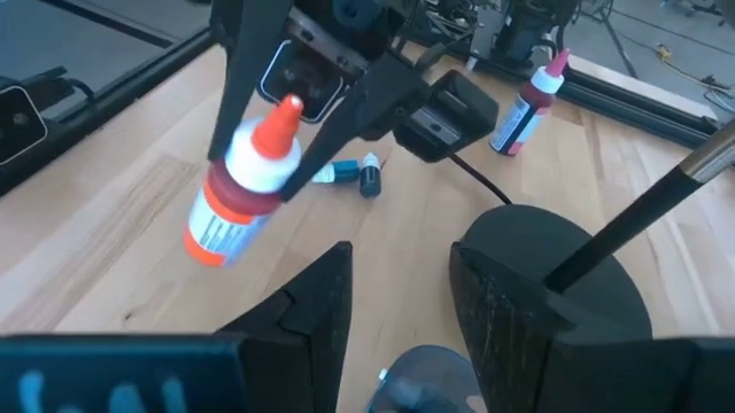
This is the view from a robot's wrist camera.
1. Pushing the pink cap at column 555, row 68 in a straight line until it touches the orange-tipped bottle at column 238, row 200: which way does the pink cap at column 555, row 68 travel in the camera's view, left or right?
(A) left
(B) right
A
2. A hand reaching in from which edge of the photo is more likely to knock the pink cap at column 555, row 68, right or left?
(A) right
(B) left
A
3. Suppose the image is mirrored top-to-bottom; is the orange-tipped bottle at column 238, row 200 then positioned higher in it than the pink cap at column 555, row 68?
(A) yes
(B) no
A
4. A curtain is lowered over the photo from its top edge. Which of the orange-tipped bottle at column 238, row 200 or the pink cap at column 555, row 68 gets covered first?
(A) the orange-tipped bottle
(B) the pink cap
B
